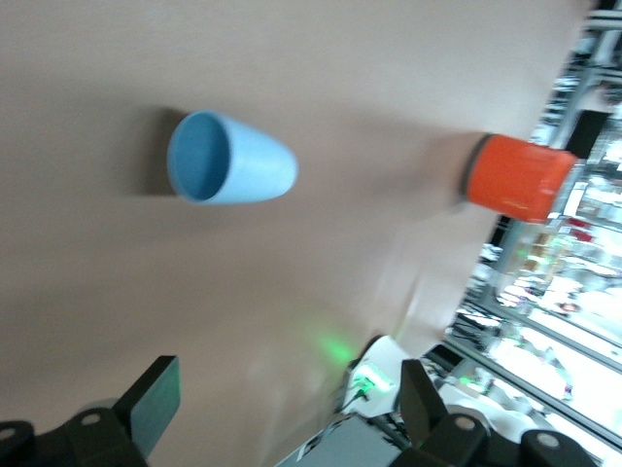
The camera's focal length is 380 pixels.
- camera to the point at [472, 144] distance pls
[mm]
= 891
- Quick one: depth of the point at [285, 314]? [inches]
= 22.9
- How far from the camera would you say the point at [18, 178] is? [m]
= 0.259
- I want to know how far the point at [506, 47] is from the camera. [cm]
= 80.5
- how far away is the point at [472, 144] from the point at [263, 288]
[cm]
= 65.1
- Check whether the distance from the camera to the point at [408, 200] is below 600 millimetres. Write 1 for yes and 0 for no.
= 0
